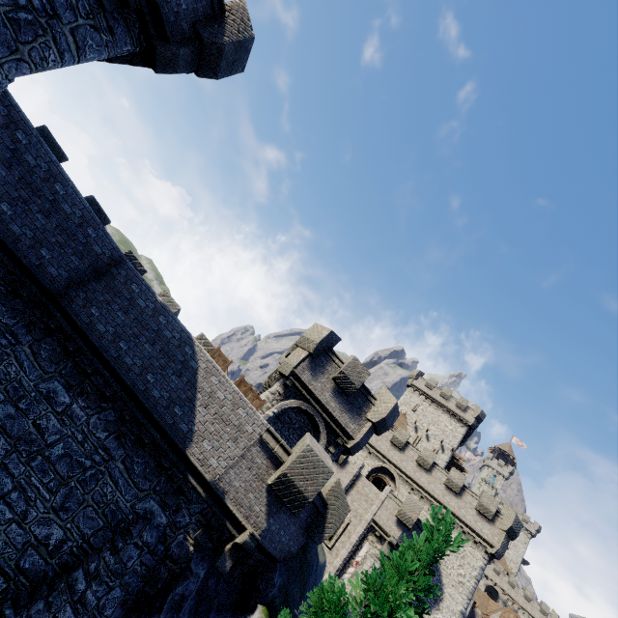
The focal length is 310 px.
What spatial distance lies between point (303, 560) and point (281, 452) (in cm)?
507

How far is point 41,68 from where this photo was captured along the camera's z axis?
762cm

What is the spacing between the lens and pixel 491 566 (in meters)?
66.4

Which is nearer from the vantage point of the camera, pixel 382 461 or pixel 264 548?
pixel 264 548

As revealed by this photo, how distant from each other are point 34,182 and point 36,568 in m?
11.1

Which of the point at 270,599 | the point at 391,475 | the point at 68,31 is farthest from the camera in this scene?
the point at 391,475

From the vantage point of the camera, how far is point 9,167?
9.03m

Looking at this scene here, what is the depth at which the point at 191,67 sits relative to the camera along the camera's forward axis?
968cm

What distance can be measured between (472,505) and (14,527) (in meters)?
32.6

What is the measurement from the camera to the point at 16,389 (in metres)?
9.78

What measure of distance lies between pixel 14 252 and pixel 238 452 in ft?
31.2

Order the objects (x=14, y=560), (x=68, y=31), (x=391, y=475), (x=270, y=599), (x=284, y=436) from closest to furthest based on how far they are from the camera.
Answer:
(x=68, y=31)
(x=14, y=560)
(x=270, y=599)
(x=284, y=436)
(x=391, y=475)

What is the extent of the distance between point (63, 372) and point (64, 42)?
9.32 m

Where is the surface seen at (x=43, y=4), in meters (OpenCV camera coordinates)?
(-6.09, -6.99, 7.09)

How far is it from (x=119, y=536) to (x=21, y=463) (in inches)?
143

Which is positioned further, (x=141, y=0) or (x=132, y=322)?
(x=132, y=322)

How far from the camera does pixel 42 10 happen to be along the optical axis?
7.11m

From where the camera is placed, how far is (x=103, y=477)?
9.66m

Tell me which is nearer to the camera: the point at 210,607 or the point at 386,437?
the point at 210,607

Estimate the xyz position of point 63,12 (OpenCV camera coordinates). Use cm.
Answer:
(-585, -707, 736)

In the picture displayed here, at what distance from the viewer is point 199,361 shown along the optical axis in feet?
36.8

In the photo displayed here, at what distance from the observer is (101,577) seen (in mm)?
8391

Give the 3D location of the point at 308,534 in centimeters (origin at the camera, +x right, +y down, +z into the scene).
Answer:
(-2, 870, 1192)
